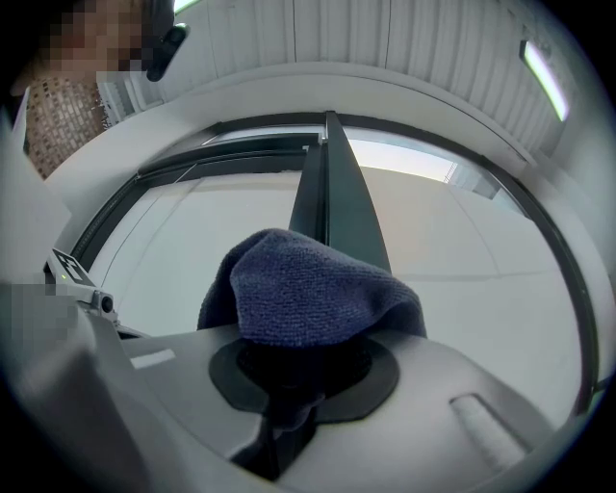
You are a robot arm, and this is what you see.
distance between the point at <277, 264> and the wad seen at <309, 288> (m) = 0.020
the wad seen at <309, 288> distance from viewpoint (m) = 0.066
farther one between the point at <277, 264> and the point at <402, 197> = point at <402, 197>
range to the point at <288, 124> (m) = 0.936
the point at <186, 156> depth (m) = 0.374
